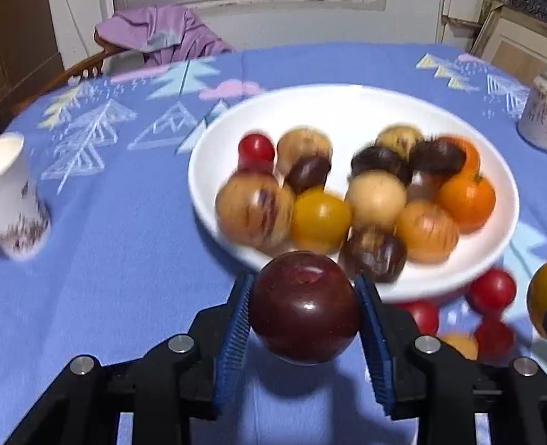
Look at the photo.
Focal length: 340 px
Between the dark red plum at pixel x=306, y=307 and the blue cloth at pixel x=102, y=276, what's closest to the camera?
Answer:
dark red plum
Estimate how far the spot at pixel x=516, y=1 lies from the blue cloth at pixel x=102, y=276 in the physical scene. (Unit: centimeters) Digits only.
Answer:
180.0
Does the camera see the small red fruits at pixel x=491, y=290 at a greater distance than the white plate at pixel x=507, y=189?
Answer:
No.
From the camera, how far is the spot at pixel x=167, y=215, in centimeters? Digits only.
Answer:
25.3
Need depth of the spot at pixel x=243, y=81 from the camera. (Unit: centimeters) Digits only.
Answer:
42.3
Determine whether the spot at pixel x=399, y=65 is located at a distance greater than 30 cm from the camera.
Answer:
Yes.
